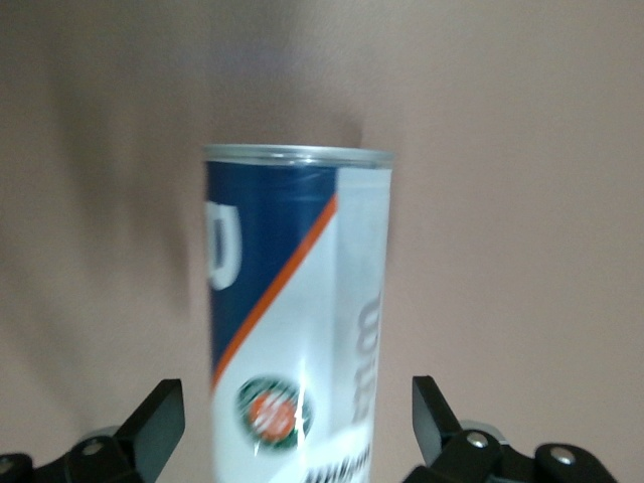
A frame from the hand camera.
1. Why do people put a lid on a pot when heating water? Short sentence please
A lid traps heat so the water boils faster.
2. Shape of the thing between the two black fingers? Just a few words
A tall cylinder
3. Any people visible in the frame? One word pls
No
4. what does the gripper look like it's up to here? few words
Lining up to grasp a can
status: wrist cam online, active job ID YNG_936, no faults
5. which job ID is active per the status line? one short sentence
The active job ID is YNG_936.
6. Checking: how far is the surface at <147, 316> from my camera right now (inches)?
8.1 inches
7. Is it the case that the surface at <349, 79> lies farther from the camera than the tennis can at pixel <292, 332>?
Yes
